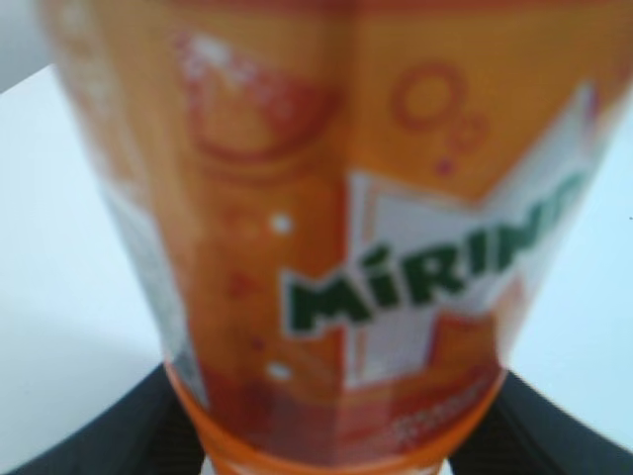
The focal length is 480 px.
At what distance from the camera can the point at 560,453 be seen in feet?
0.278

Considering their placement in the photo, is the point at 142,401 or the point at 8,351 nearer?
the point at 142,401

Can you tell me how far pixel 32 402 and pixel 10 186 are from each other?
0.363ft

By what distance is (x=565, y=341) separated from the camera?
19.7 cm

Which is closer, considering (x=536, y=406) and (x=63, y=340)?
(x=536, y=406)

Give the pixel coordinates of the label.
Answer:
[336,248]

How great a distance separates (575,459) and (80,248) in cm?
19.2

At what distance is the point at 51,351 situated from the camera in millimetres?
172

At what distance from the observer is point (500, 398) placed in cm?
10.6

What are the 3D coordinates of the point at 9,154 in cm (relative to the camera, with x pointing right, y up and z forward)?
(-15.1, 3.4, 23.9)

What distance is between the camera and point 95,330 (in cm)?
18.0

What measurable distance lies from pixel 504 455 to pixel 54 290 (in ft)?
0.551

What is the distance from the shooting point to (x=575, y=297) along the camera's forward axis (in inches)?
8.41

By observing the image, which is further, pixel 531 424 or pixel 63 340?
pixel 63 340

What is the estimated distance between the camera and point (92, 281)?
19.5 centimetres

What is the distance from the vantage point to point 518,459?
99 millimetres

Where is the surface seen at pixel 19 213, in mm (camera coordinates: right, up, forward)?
(-132, 5, 215)
